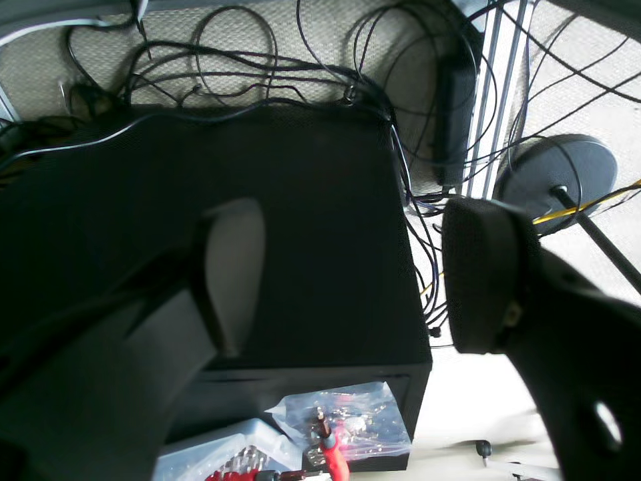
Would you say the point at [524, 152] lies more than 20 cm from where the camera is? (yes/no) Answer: yes
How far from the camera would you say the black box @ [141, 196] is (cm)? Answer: 36.5 cm
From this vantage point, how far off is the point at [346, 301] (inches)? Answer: 10.8 in
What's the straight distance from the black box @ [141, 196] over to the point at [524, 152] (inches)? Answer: 18.7 in
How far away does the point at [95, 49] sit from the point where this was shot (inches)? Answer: 18.1 in
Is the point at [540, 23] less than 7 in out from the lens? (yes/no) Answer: no
